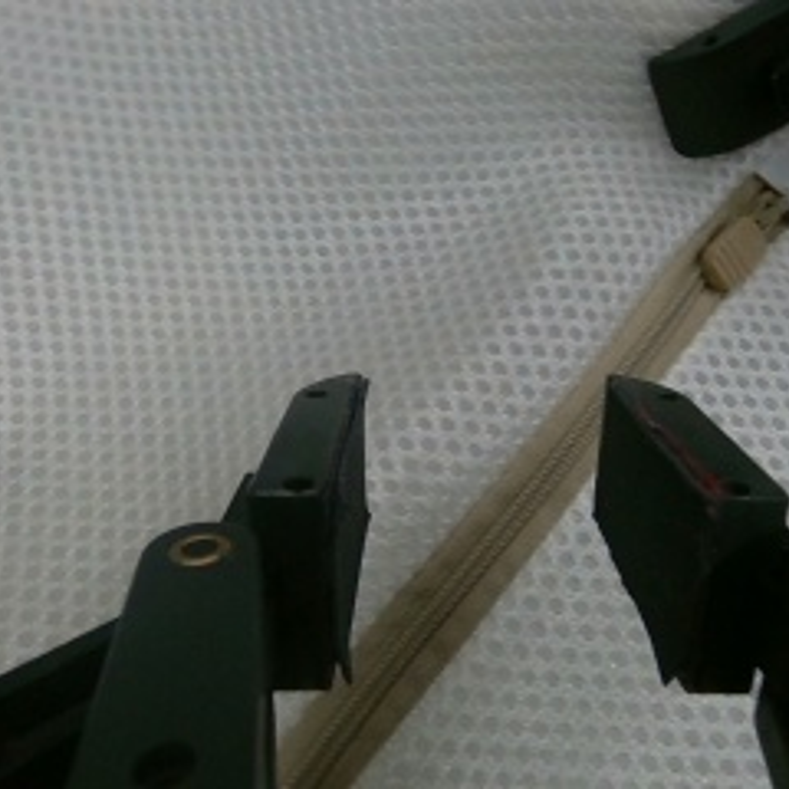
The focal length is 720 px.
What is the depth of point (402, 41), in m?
0.171
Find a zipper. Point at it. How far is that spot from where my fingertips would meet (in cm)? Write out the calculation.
Where the fingertips would meet: at (475, 442), depth ~ 11.4 cm
Zipper: at (425, 622), depth ~ 13.4 cm
Ahead = object depth - fingertip depth = 13.4 - 11.4 = 2.0 cm
Right of the fingertips ~ -0.7 cm
Down from the fingertips ~ 3.5 cm
Straight-line distance = sqrt(ahead**2 + right**2 + down**2) = sqrt(2.0**2 + (-0.7)**2 + 3.5**2) = 4.1 cm
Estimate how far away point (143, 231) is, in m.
0.170
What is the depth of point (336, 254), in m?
0.173
